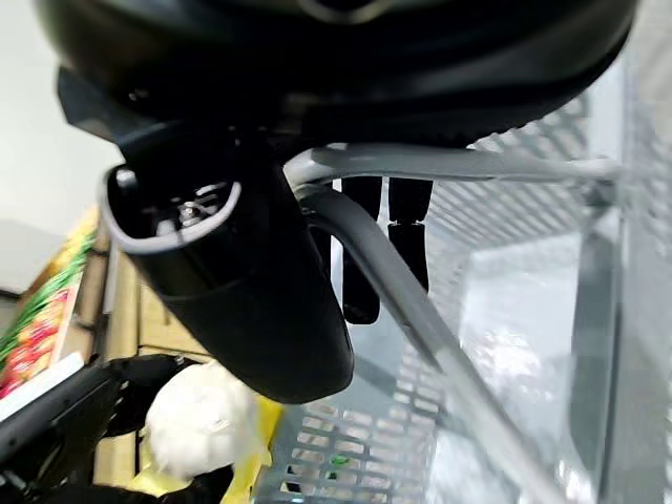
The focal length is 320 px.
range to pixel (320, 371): 0.085 m.
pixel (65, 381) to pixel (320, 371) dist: 0.214 m.
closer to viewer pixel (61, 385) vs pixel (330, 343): Pixel (330, 343).
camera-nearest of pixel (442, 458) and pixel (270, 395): Pixel (270, 395).
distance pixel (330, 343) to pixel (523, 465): 0.091 m.
